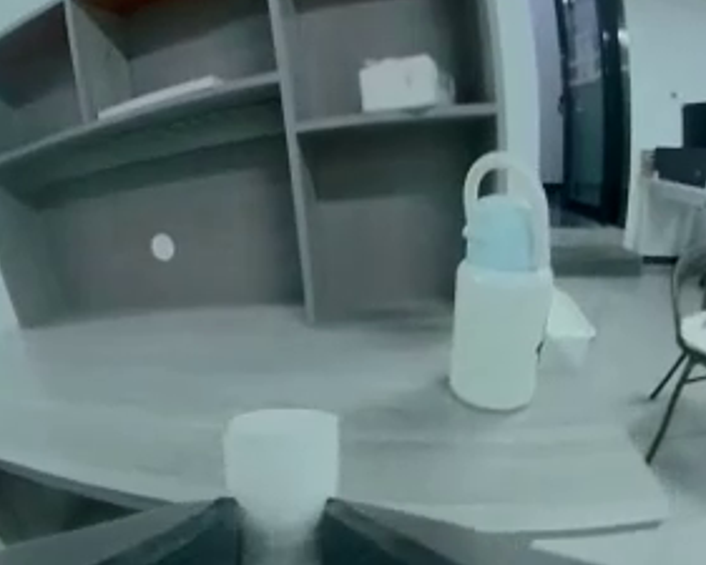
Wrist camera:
Looking through the camera, point (624, 453) is about 26.0 cm away.
Seen from the camera, point (533, 453) lies at a depth of 27.0 cm.
Of point (410, 531) and point (38, 149), the one nearer the lens is point (410, 531).
Measured from the camera, point (383, 199) is 57.7 cm away.
From the lens, point (383, 523) is about 8.9 cm away.
Along the camera's viewing axis, point (192, 204) is 59.9 cm out.
Going straight from point (38, 149) to point (624, 453) covers 82.8 cm.
